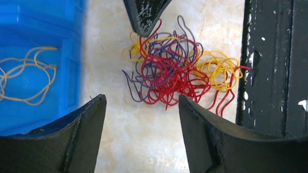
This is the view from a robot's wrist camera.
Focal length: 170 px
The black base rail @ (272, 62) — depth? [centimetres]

26.7cm.

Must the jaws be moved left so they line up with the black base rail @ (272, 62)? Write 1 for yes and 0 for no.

0

